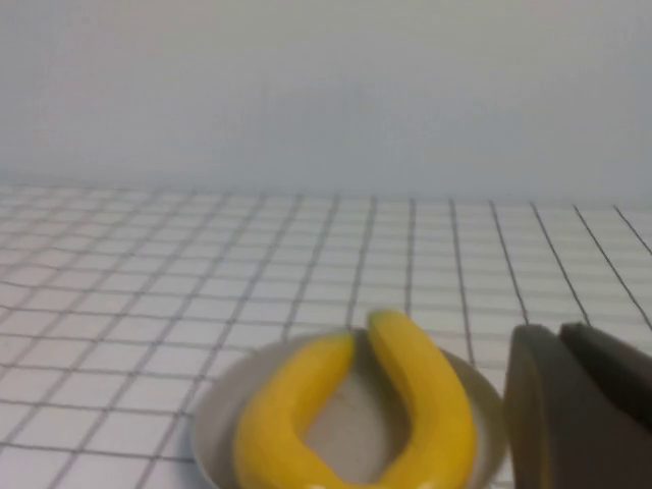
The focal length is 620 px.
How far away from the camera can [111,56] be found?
0.74 meters

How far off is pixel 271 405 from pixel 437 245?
353 mm

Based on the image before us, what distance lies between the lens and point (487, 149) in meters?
0.73

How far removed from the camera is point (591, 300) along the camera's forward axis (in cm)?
54.3

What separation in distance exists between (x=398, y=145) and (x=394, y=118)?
0.107 ft

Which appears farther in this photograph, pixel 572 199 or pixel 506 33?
pixel 572 199

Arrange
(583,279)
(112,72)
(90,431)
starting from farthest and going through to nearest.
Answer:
(112,72), (583,279), (90,431)

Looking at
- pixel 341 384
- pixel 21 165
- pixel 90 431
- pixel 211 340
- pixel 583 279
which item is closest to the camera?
pixel 90 431

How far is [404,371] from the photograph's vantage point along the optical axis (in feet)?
1.25

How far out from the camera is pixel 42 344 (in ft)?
1.58

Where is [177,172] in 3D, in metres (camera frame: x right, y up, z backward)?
(-0.190, 0.110, -0.803)

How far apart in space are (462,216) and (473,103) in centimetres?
12.9

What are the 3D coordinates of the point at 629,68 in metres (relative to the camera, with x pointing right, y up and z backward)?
(0.327, 0.203, -0.669)

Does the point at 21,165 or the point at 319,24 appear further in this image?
the point at 21,165

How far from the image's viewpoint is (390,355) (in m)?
0.41

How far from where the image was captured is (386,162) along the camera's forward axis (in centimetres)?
75.8

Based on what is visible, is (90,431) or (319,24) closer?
(90,431)

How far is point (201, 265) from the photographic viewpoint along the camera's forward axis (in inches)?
24.12

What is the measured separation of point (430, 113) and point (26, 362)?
1.624 feet

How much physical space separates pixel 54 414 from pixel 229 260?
0.817ft

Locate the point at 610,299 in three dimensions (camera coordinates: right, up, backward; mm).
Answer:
(250, -36, -544)

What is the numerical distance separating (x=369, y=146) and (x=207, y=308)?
0.32 meters

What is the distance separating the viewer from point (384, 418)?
1.305 ft
